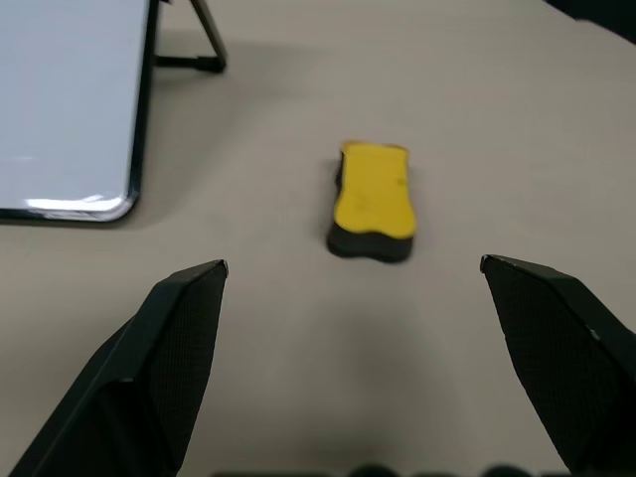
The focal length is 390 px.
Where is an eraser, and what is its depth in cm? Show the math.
Location: (372, 201)
Endpoints: (336, 197), (412, 206)
Size in the image = sqrt((412 - 336)^2 + (206 - 197)^2) = 77 px
Physical size: about 3.5 cm
Distance = focal length * physical size / size in the image = 390 * 3.5 / 77 = 17.7 cm
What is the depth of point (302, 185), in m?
0.200
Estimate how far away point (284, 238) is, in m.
0.175
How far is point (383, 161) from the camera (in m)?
0.194
